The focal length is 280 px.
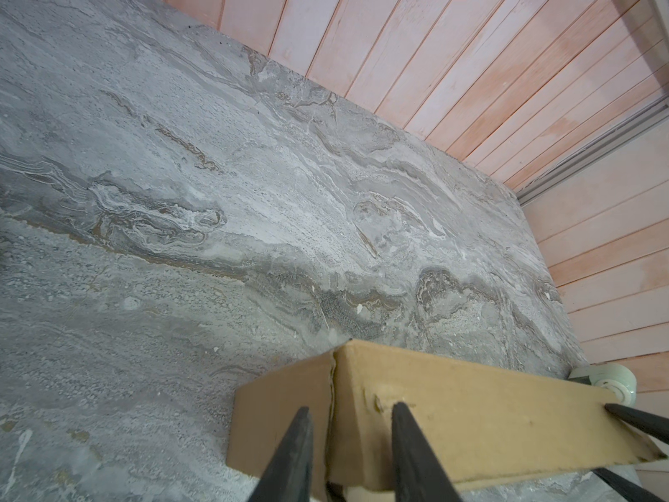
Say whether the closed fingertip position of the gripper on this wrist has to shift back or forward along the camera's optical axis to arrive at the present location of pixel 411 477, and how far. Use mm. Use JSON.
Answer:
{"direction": "back", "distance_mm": 29}

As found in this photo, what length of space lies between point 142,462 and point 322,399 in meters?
0.162

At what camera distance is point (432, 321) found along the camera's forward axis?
15.18 inches

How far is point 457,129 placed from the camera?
60.8 centimetres

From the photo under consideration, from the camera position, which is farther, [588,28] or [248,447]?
[588,28]

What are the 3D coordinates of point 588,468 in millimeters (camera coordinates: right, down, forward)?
(141, 113, 144)

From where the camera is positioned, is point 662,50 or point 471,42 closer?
point 471,42

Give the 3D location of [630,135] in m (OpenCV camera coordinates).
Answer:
(0.694, -0.253, 0.623)

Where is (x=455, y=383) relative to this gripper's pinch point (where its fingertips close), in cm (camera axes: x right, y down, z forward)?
(5.3, 0.6, 3.6)

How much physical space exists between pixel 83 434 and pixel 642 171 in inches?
39.61

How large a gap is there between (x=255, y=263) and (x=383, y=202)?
0.770 ft

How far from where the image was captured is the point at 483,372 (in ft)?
0.479

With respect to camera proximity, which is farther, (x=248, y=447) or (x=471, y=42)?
(x=471, y=42)

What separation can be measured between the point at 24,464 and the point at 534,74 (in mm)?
794

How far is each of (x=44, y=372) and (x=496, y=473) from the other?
261 mm

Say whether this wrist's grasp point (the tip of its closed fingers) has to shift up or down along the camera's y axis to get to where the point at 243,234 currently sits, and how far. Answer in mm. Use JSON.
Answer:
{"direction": "up", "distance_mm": 68}

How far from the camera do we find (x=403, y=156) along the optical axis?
0.538 m

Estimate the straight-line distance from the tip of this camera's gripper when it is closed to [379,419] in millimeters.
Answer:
12

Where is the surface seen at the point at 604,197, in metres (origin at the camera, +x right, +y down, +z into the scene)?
(0.673, -0.124, 0.661)

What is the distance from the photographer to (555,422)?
0.153 meters

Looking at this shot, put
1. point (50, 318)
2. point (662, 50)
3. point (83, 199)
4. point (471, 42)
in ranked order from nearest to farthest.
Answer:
1. point (50, 318)
2. point (83, 199)
3. point (471, 42)
4. point (662, 50)

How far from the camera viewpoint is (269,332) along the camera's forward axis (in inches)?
10.53

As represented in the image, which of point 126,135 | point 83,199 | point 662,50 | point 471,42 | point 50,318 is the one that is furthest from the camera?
point 662,50

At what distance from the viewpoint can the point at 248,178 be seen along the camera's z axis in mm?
331

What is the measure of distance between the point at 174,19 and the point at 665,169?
95.9 cm

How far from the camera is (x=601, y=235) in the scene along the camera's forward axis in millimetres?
658

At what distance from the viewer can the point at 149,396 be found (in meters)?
0.206
